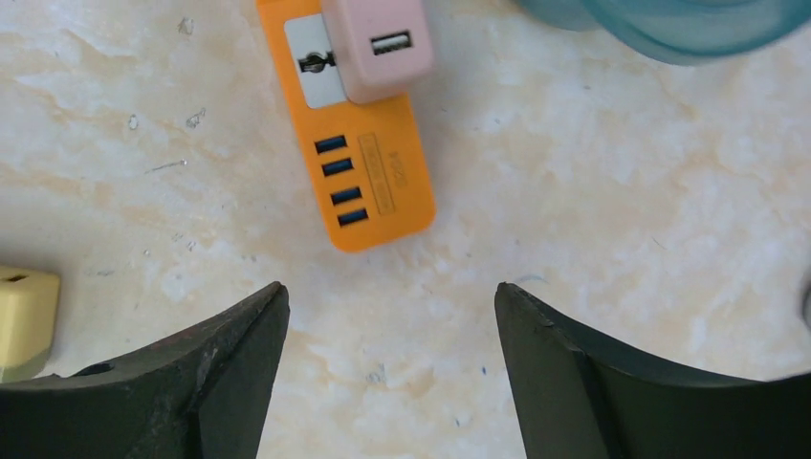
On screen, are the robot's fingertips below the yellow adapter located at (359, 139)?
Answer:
Yes.
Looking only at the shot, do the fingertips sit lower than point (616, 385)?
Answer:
No.
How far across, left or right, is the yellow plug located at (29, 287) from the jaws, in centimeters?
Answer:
Left 14.5 cm.
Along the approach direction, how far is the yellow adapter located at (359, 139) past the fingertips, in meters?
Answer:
Around 0.057 m.
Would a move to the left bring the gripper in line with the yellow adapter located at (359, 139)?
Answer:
Yes.
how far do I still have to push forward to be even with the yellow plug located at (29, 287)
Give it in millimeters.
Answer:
Around 8 mm.
